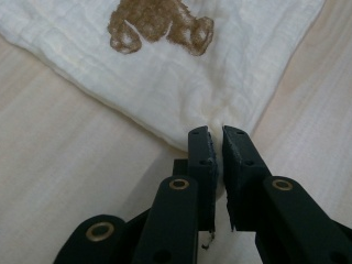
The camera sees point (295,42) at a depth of 13.4 cm.
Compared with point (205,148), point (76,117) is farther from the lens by 4.3 cm.
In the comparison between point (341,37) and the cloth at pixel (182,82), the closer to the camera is the cloth at pixel (182,82).
